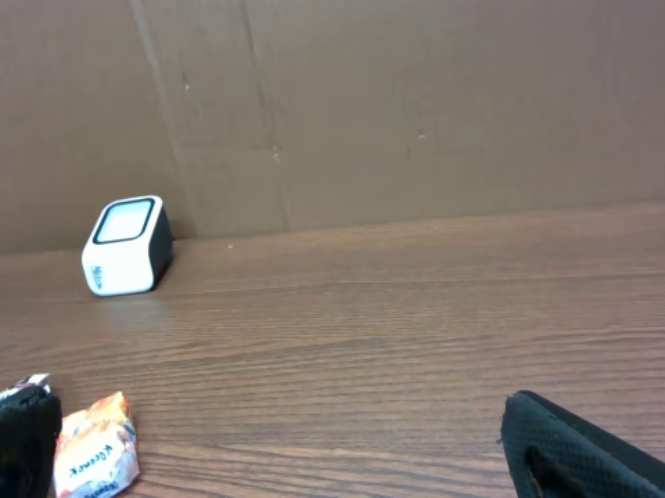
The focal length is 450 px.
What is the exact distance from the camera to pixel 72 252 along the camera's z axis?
70.3cm

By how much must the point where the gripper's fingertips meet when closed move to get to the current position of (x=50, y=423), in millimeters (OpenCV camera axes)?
(-47, 0, -10)

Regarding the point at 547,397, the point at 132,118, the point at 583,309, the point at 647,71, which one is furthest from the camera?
the point at 132,118

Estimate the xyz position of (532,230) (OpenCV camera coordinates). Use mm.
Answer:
(234, -22, 551)

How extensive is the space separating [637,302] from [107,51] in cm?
66.1

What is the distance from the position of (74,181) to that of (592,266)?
2.322 feet

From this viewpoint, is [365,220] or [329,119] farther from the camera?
[365,220]

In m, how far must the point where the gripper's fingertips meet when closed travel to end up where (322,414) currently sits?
0.255

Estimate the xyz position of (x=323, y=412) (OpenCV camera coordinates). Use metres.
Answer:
(-0.007, 0.122, 0.335)

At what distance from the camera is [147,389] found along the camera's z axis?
0.381 m

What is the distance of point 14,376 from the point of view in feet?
1.377

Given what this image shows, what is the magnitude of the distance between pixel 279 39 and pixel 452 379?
432mm

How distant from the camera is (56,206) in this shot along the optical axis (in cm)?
70.3

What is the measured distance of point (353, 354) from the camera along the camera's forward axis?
1.284 ft

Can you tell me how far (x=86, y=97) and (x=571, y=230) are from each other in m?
0.655

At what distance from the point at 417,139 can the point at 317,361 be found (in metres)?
0.326

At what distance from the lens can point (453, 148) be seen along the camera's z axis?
1.897 feet

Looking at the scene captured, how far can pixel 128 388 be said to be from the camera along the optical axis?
0.385 m

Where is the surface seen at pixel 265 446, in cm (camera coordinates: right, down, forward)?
(-4.8, 13.9, 31.3)

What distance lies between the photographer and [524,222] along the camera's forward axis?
0.573m

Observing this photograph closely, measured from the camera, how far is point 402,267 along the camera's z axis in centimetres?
51.5

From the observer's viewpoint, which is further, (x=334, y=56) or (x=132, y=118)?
(x=132, y=118)

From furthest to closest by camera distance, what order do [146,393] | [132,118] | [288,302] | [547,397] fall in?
[132,118], [288,302], [146,393], [547,397]

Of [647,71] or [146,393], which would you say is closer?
[146,393]

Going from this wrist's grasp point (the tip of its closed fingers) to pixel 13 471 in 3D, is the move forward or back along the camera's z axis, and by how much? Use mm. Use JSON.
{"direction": "back", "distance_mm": 21}

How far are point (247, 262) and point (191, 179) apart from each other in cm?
16.5

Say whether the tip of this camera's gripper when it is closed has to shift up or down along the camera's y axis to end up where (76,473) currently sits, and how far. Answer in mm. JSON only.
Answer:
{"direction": "down", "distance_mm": 112}
